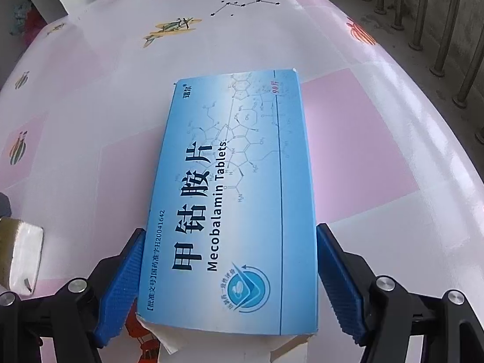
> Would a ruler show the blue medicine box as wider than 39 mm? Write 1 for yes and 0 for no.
1
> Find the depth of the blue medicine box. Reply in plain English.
Approximately 91 mm.
